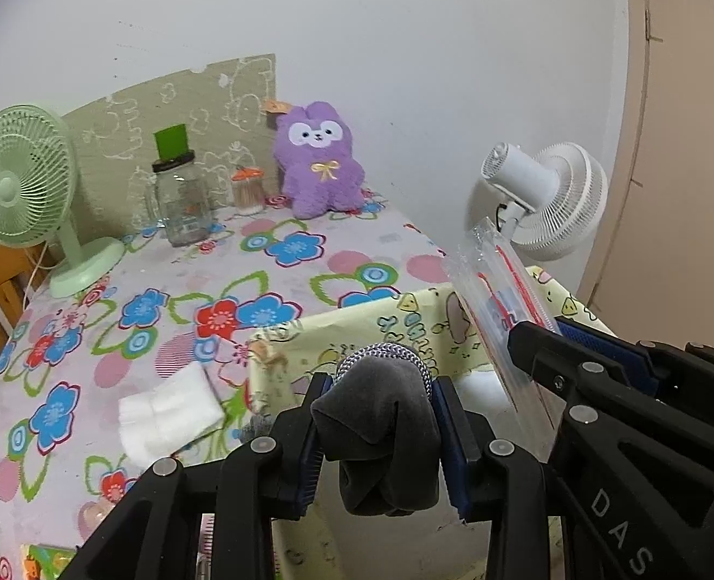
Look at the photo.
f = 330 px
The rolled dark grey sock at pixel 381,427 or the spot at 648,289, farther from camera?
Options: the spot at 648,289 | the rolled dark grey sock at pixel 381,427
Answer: the spot at 648,289
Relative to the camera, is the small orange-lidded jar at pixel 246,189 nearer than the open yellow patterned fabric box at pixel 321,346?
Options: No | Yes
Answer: No
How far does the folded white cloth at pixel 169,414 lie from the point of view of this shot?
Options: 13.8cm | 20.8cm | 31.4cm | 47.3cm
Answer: 20.8cm
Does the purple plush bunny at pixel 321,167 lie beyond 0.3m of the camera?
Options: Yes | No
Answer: Yes
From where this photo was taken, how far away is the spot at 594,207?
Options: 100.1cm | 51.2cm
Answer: 51.2cm
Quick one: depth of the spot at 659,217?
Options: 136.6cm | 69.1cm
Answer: 69.1cm
